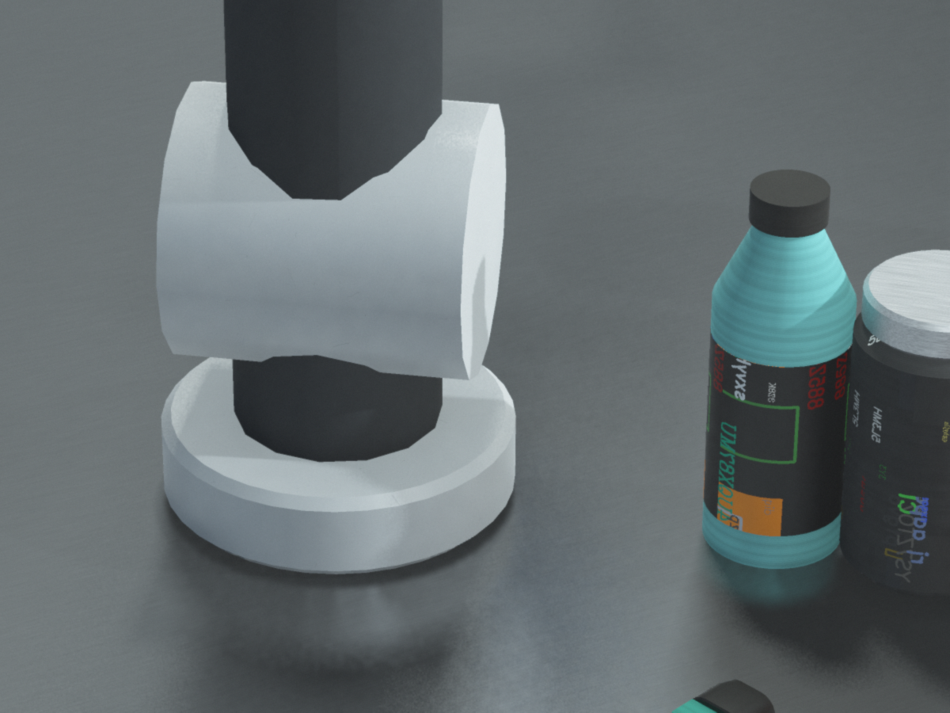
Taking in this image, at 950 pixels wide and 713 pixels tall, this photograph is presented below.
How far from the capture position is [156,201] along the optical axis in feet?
5.55

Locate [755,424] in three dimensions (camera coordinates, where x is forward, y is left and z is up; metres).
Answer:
(1.402, -0.106, -0.026)

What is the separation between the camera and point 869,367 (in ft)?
4.52

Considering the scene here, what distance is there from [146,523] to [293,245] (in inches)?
5.85

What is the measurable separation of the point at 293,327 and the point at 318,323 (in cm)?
1.0

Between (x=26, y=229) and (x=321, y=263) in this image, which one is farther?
(x=26, y=229)

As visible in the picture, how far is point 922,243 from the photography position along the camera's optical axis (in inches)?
65.41

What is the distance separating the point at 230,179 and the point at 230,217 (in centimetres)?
1.4

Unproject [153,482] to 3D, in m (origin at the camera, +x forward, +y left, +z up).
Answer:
(1.485, 0.129, -0.050)

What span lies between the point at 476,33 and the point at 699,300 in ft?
0.94

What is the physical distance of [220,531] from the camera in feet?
4.70

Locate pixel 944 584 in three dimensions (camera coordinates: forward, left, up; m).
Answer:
(1.406, -0.179, -0.086)

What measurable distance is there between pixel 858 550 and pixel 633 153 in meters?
0.37

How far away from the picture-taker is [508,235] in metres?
1.67

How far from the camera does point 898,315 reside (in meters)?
1.36

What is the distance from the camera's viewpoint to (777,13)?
1.87m

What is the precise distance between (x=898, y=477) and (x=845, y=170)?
36.0cm

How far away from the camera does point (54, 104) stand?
70.00 inches

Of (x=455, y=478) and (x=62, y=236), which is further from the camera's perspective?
(x=62, y=236)

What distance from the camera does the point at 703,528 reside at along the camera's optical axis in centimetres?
145.3
